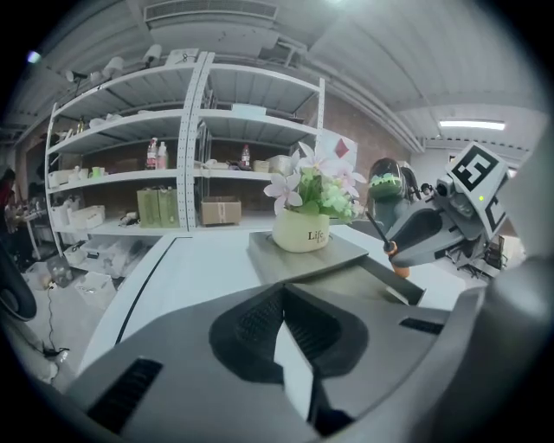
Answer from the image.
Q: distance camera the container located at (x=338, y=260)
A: About 8.7 inches from the camera.
